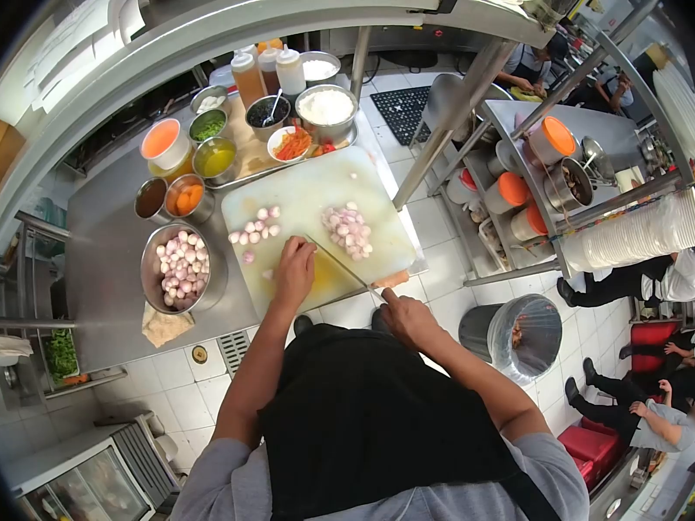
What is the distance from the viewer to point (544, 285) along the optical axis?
143.9cm

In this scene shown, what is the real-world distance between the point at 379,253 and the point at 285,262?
20.9cm

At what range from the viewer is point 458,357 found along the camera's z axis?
0.399m

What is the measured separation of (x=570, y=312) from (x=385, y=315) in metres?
1.731

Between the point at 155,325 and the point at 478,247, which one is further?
the point at 478,247

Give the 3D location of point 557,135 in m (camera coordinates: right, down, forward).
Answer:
(0.635, -0.396, 0.555)

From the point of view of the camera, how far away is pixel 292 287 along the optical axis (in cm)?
49.9

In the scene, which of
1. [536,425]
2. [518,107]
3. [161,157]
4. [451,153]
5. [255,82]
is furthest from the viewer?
[451,153]

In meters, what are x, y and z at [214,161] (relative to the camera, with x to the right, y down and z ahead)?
(-0.346, -0.260, 0.596)

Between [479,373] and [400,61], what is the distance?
200.5 cm

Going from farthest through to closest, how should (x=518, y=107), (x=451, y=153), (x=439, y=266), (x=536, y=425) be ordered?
(x=439, y=266) > (x=451, y=153) > (x=518, y=107) > (x=536, y=425)

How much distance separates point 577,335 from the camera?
1.318m

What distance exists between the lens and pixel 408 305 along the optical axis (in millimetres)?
476

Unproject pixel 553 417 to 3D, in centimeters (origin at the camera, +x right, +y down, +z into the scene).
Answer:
(157.0, 118.0, 129.8)

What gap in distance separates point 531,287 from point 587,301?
1.964 feet

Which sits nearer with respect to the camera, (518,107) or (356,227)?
(356,227)

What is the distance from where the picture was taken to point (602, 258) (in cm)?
48.7

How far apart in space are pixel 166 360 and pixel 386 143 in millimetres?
1910

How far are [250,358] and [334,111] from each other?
0.568 m

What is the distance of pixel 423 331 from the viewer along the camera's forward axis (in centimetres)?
44.4

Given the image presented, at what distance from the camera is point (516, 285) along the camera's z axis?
144.6cm

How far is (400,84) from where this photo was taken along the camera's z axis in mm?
1583
